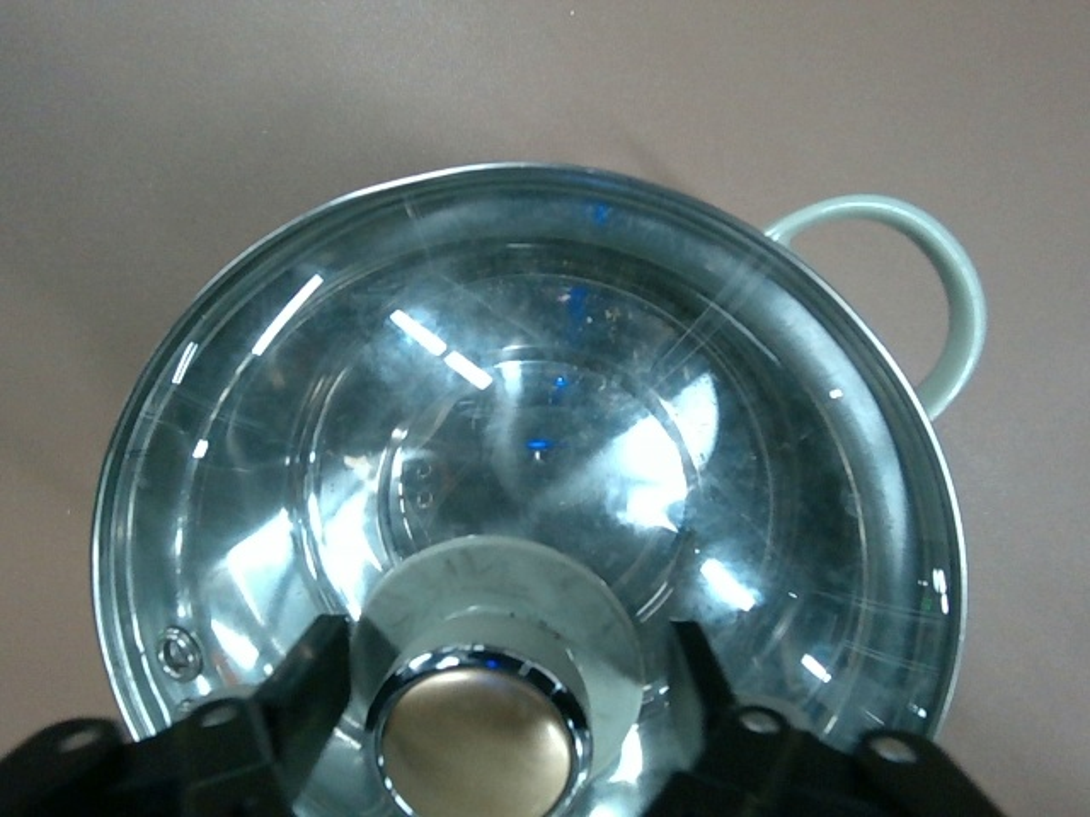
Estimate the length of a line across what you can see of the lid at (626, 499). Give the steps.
Physical span ≈ 22.3 cm
Edge pixels: (125, 410), (960, 559)
Span in pixels = √((960 - 125)² + (559 - 410)²) = 848 px
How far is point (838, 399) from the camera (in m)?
0.176
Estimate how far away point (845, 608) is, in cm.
19.1
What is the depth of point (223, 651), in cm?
21.0
